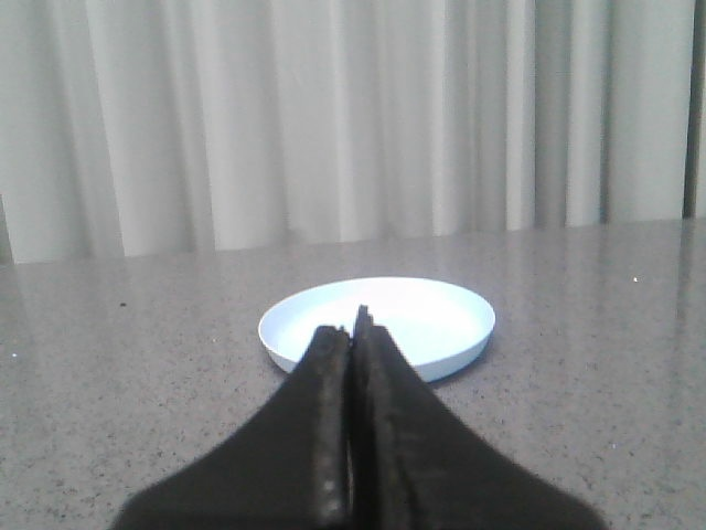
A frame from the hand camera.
1. Please give distance of the surface at (150, 208) from the surface at (398, 359).
[1] 72.2 centimetres
[2] 46.5 centimetres
[3] 112.2 centimetres
1
2. Which of the two, the surface at (159, 398) or the surface at (591, 472), is further from the camera?
[1] the surface at (591, 472)
[2] the surface at (159, 398)
2
3. How far off is the surface at (150, 208) from whoever took this picture?
[1] 76.0 centimetres
[2] 50.2 centimetres
[3] 115.1 centimetres
1
4. how far the surface at (159, 398) from the surface at (259, 384)
[1] 6.7 centimetres
[2] 4.0 centimetres
1
